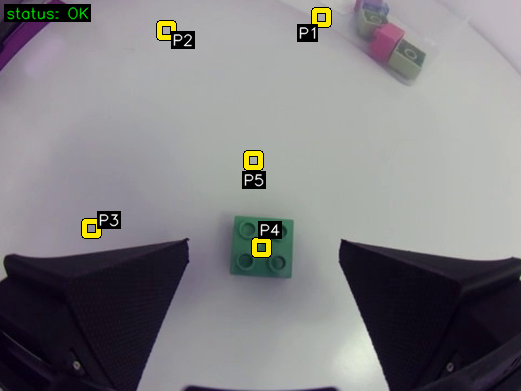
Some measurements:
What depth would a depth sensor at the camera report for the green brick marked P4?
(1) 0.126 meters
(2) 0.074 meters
(1) 0.126 meters
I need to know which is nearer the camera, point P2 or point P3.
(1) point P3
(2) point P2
(1) point P3
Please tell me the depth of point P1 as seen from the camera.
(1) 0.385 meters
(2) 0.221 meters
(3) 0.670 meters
(2) 0.221 meters
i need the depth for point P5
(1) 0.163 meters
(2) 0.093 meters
(1) 0.163 meters
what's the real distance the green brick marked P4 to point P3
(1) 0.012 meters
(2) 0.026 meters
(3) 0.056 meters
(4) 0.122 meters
(4) 0.122 meters
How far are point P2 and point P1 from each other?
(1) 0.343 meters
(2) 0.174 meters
(2) 0.174 meters
